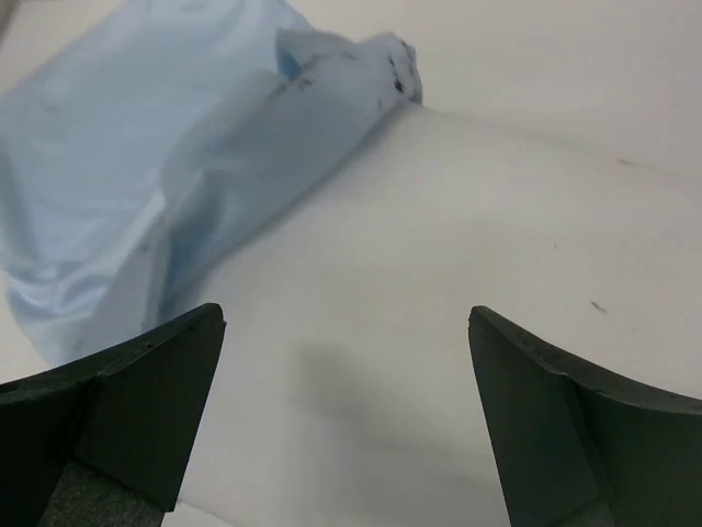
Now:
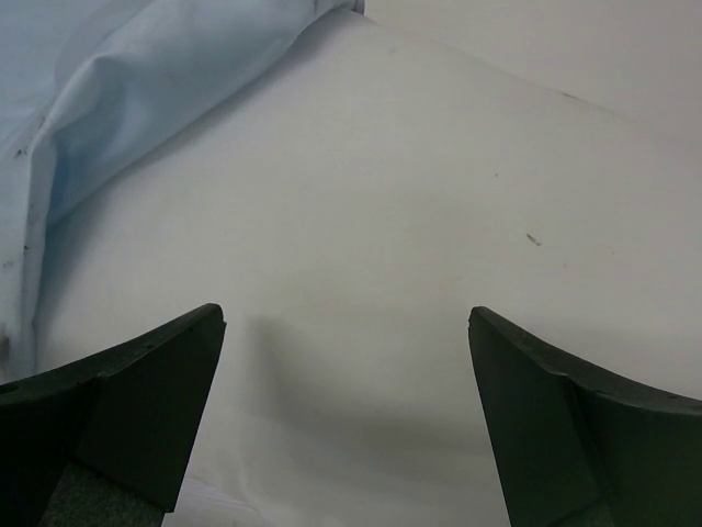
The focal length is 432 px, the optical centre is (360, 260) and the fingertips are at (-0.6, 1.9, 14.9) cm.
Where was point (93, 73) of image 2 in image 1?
[203, 182]
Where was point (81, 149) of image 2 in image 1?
[190, 241]
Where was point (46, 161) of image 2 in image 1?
[163, 253]
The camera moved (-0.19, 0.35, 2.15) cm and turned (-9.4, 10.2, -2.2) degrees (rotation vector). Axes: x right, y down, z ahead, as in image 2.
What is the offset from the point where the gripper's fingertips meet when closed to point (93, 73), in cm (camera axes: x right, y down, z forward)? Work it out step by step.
Match in image 1: (203, 182)
Lens distortion: too large to triangulate
Depth by eye ≈ 15.9 cm
Right of the camera ≈ -10.0 cm
Down from the camera ≈ -7.0 cm
Offset = (right, down, depth) − fingertips = (-10.0, -7.0, 15.9) − (-0.6, 1.9, 14.9) = (-9.4, -8.9, 1.0) cm
Between the fingers? no
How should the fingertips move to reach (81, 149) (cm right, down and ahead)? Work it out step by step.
Match in image 1: (190, 241)
Lens distortion: too large to triangulate
Depth by eye ≈ 17.7 cm
Right of the camera ≈ -11.6 cm
Down from the camera ≈ -4.6 cm
Offset = (right, down, depth) − fingertips = (-11.6, -4.6, 17.7) − (-0.6, 1.9, 14.9) = (-11.0, -6.5, 2.8) cm
Between the fingers? no
